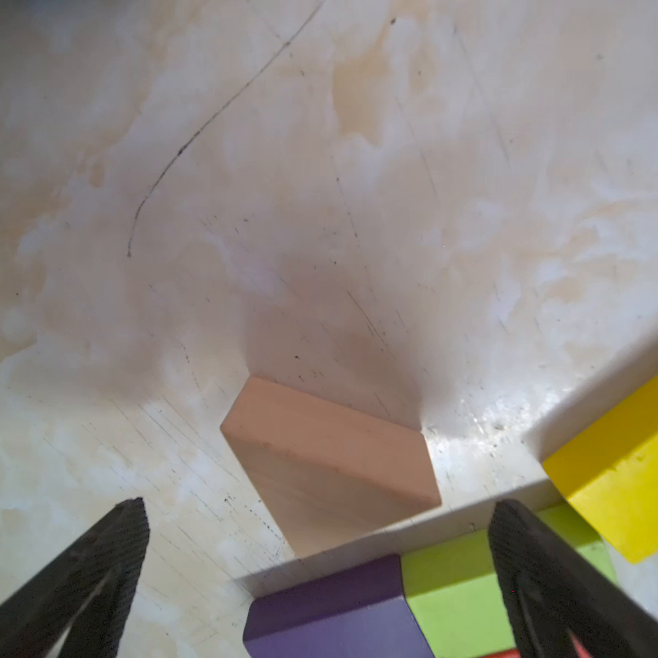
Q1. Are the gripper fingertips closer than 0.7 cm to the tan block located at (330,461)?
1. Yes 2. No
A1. 2

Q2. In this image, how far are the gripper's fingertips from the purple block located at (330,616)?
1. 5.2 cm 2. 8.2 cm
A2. 1

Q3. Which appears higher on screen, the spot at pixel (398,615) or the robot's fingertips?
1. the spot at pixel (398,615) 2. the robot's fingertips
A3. 2

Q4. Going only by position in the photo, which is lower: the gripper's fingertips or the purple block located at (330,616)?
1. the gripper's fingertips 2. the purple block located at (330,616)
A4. 2

